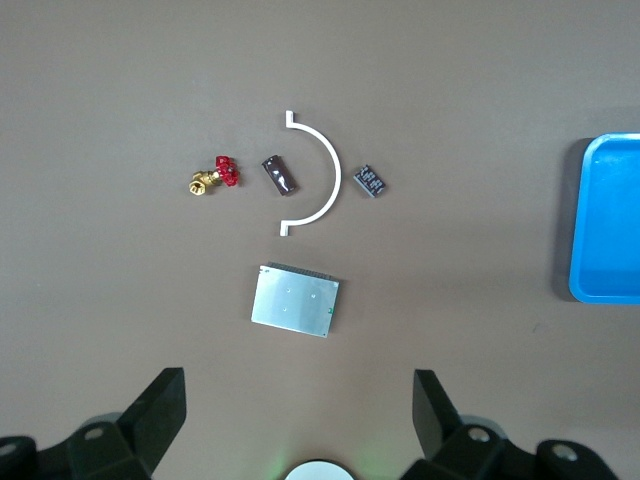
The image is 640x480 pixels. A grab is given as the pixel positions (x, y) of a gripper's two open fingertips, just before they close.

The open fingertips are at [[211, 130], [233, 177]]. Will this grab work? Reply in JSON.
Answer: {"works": false, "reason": "finger_hits_object"}

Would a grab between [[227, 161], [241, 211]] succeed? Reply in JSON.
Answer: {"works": false, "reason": "finger_hits_object"}

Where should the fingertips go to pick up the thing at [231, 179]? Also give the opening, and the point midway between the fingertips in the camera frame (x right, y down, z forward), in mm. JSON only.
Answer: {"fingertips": [[227, 198], [232, 143]], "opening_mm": 87, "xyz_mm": [-151, -118, 626]}

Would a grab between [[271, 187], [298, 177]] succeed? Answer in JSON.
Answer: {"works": true}

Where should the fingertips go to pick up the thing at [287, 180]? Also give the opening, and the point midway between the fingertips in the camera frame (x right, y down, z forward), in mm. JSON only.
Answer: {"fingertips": [[268, 183], [293, 167]], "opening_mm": 49, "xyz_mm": [-69, -112, 632]}

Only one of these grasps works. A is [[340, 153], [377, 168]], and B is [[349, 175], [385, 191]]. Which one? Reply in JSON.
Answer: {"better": "B", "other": "slips"}

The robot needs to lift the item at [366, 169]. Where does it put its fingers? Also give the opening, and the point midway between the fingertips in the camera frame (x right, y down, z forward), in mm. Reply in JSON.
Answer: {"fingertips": [[358, 192], [380, 170]], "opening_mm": 50, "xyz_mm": [74, -102, 626]}

